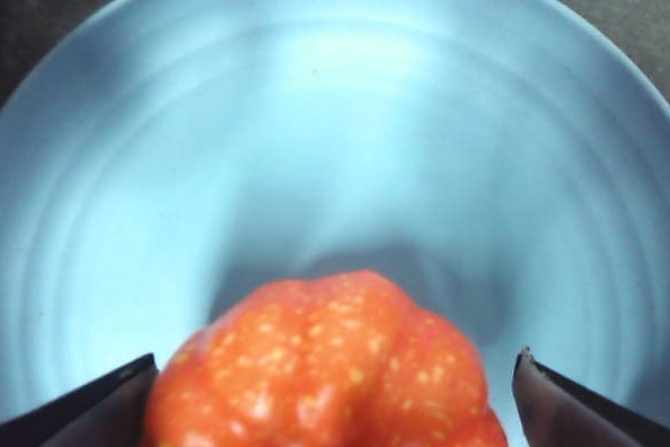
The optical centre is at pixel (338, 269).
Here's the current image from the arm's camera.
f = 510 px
In mm, how far is the pumpkin from the fingertips along x, y and z, given camera axes x right, y down, z forward? Positive values mean it lies in that axis's positive direction from the fingertips.
[-2, 1, -41]
